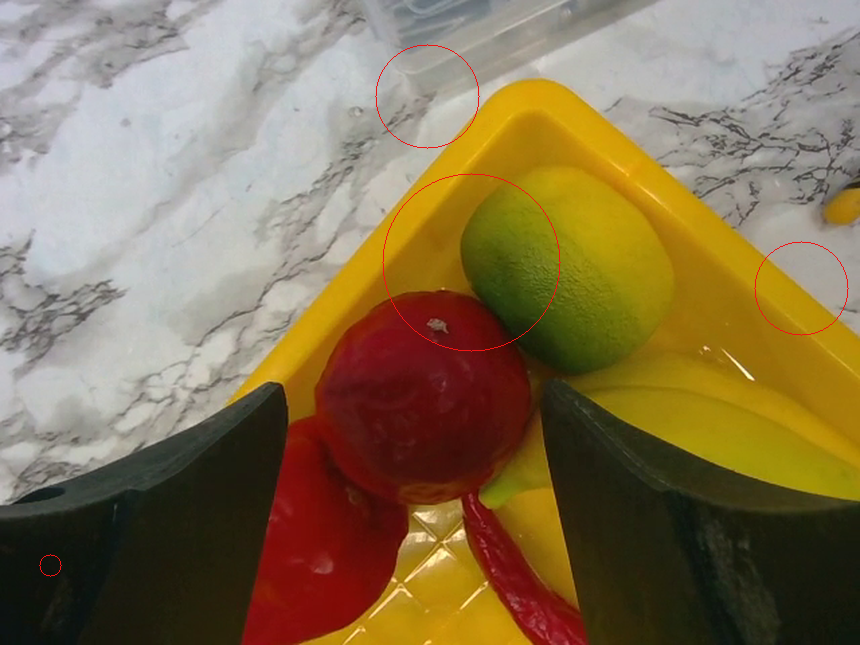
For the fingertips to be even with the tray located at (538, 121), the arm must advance three inches.
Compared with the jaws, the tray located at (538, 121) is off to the right.
